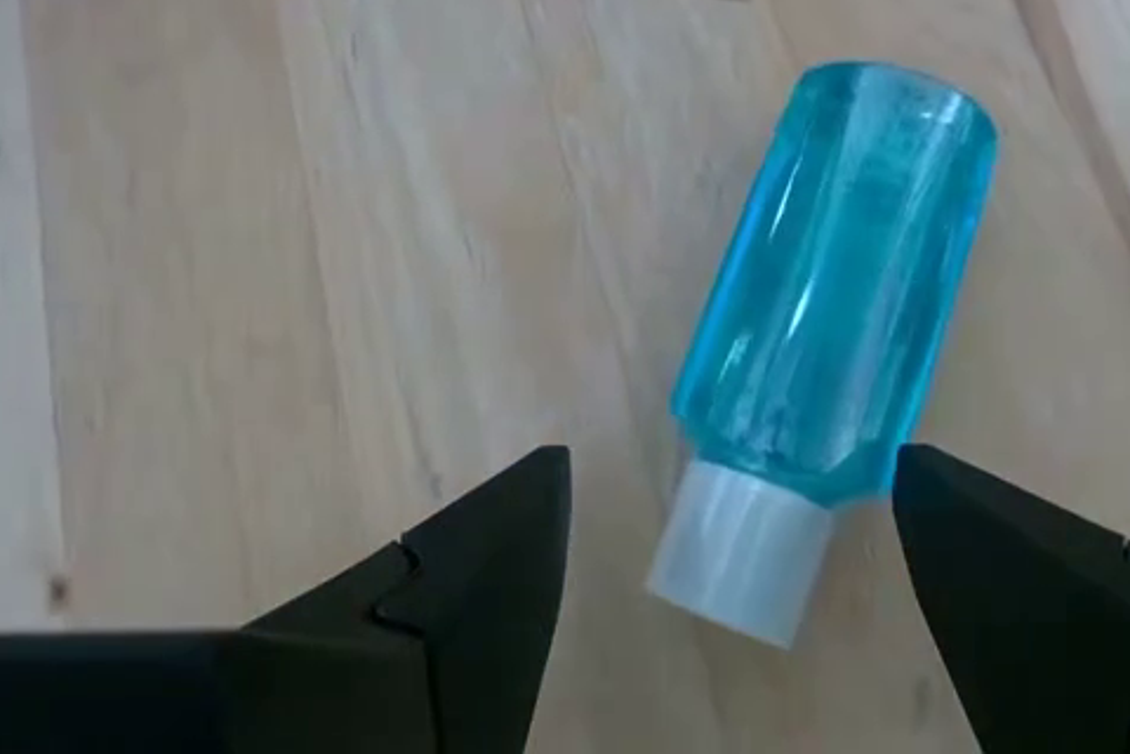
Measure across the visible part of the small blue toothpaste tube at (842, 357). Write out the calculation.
True span ≈ 3.7 cm
Edge pixels: (704, 307), (928, 388)
Span in pixels = sqrt((928 - 704)^2 + (388 - 307)^2) = 238 px
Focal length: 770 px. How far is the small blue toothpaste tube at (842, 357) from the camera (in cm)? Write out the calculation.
Depth = focal length * true span / span in pixels = 770 * 3.7 / 238 = 12.0 cm
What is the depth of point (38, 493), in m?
0.124
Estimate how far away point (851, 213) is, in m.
0.116
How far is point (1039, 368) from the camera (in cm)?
13.2
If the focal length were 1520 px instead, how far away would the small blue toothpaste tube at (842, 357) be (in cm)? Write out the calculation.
Depth = focal length * true span / span in pixels = 1520 * 3.7 / 238 = 23.6 cm
